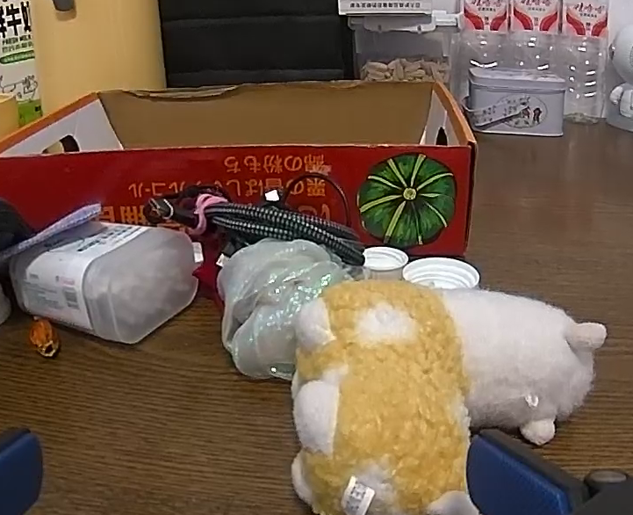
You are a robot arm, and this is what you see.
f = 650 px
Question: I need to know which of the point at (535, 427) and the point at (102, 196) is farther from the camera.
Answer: The more distant is the point at (102, 196).

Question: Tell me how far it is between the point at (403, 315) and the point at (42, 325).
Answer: They're about 19 cm apart.

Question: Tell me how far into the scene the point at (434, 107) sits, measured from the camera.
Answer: The depth is 55 cm.

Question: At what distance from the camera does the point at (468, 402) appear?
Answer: That's 22 cm.

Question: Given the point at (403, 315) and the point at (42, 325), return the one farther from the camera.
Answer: the point at (42, 325)

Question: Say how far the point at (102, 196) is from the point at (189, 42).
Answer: Around 39 cm.

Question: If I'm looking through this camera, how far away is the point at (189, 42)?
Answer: Looks like 73 cm.

